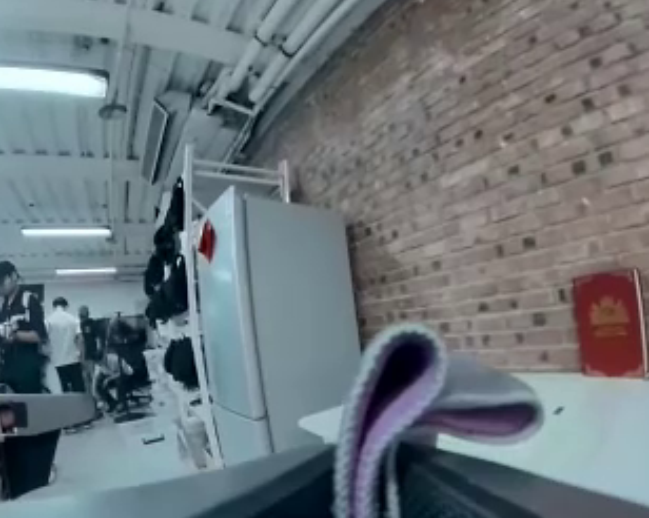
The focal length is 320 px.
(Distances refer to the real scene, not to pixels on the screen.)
distance between the spot at [529, 281] and the spot at [247, 116]: 2.27 meters.
camera range to the spot at [112, 300]: 4.21 meters.
the spot at [529, 281] z distance from camera: 0.84 meters.
the spot at [287, 344] depth (from camera): 1.19 meters.
sensor-to-spot at [262, 226] distance: 1.25 meters.
additional distance the spot at [108, 333] beyond the spot at [624, 289]: 3.32 meters.
